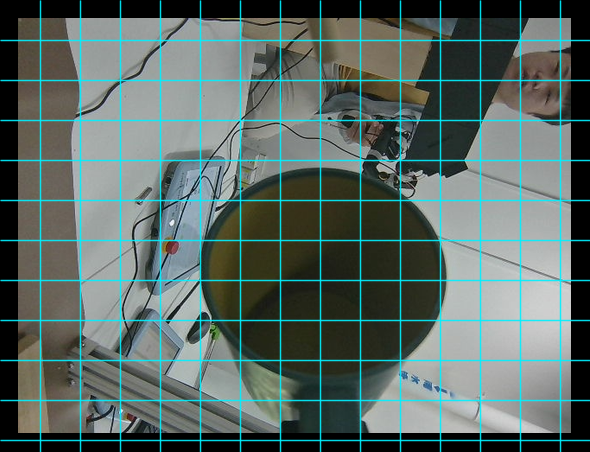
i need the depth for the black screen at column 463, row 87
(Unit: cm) about 80.4 cm
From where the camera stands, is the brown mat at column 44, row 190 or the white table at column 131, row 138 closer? the brown mat
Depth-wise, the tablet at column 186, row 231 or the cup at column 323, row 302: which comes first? the cup
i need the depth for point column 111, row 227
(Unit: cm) about 68.1 cm
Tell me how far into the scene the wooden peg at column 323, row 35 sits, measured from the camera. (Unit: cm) about 17.2 cm
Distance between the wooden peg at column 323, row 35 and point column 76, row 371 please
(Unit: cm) about 50.8 cm
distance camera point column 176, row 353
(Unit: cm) about 110.3 cm
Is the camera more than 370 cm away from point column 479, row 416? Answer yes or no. no
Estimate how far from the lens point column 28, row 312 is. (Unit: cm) about 41.4 cm
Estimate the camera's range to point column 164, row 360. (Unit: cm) about 104.2 cm
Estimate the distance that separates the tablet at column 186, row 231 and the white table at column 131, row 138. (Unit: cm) about 29.1 cm
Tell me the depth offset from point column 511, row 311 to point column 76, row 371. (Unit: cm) about -189.6 cm
